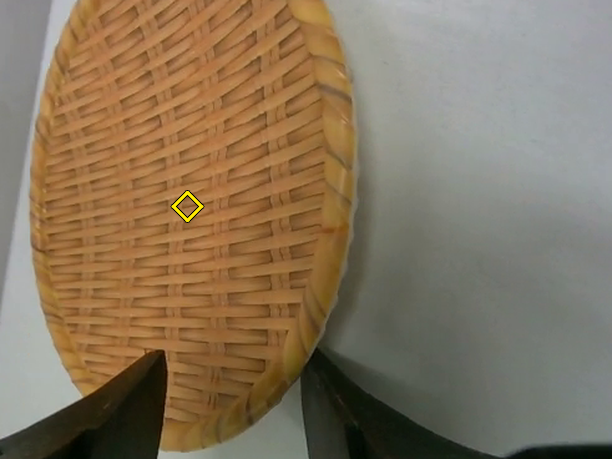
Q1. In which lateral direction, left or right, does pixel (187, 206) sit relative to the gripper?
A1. left

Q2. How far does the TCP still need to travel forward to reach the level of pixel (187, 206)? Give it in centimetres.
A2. ~5.0 centimeters

